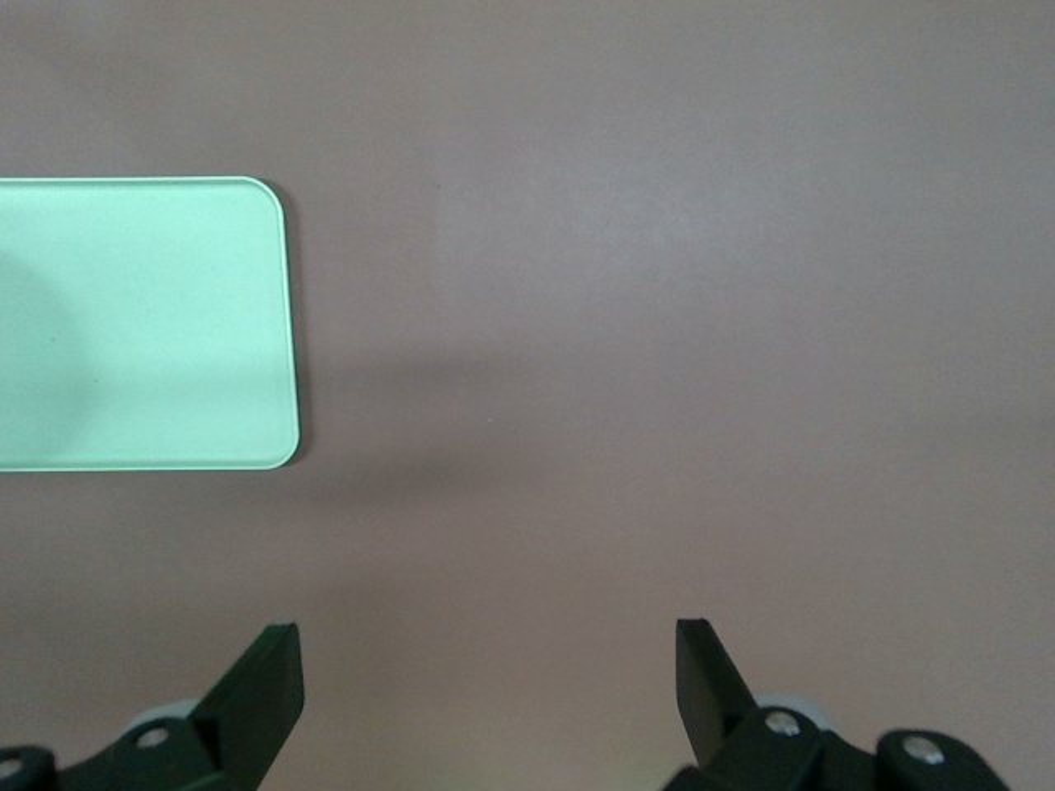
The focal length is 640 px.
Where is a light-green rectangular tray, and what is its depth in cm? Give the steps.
Position in the image: (149, 333)
Edges: (147, 179), (149, 469)
Size in the image = sqrt((149 - 147)**2 + (469 - 179)**2) = 290 px
Real size ~ 26.8 cm
Depth = focal length * real size / size in the image = 640 * 26.8 / 290 = 59.1 cm
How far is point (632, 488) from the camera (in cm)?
61.4
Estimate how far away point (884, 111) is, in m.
0.552
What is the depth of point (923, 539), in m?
0.623
